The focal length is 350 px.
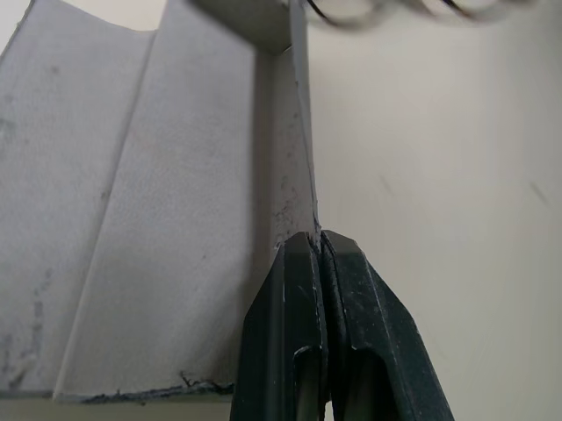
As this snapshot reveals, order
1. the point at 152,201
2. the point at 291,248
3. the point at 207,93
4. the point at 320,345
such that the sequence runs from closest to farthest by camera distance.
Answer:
the point at 320,345
the point at 291,248
the point at 152,201
the point at 207,93

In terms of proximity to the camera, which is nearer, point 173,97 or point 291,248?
point 291,248

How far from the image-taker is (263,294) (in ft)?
0.226

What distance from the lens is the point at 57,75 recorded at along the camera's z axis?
0.398 ft

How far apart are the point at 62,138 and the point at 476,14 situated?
203 millimetres

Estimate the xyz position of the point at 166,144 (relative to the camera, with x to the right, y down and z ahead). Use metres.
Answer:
(-0.039, -0.023, 0.119)

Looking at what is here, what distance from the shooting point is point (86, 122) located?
11.6 cm

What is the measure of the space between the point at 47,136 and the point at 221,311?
79 millimetres

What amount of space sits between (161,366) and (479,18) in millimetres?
214

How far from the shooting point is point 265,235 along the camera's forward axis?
114 millimetres

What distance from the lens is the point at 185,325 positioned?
8.7 centimetres

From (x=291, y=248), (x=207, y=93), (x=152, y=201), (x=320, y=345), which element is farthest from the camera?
(x=207, y=93)

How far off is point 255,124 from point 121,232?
0.067 metres

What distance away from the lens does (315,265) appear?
0.075 metres

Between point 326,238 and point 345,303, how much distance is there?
24 millimetres

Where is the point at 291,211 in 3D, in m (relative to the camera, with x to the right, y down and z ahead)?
(0.003, 0.000, 0.113)

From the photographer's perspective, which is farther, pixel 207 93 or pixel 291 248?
pixel 207 93

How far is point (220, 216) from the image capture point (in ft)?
0.366

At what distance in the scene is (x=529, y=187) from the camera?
143 mm

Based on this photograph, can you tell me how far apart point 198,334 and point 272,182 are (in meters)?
0.059

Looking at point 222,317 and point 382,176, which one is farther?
point 382,176

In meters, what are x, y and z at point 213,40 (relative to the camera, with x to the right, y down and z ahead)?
(-0.029, -0.074, 0.149)

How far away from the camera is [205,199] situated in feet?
0.370
